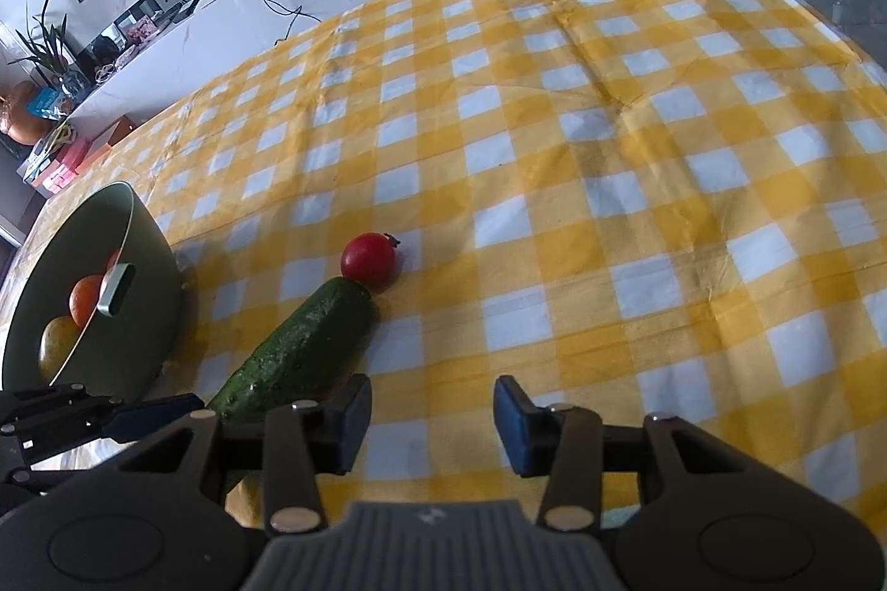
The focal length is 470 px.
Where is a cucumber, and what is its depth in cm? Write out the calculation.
Position in the image: (307, 354)
Edge pixels: (272, 333), (327, 389)
Apparent size = sqrt((327 - 272)^2 + (389 - 333)^2) = 78 px
Physical size ≈ 3.6 cm
Distance = focal length * physical size / apparent size = 470 * 3.6 / 78 = 21.7 cm
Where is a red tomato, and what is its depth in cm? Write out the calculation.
Position in the image: (370, 256)
Edge pixels: (344, 249), (395, 266)
Apparent size = sqrt((395 - 344)^2 + (266 - 249)^2) = 54 px
Physical size ≈ 2.8 cm
Distance = focal length * physical size / apparent size = 470 * 2.8 / 54 = 24.4 cm
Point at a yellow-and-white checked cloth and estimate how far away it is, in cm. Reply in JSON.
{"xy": [646, 188], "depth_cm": 22.3}
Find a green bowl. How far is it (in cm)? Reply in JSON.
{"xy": [128, 337], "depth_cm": 24.1}
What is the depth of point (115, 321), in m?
0.23
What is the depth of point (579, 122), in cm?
26.2
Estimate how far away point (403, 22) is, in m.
0.42
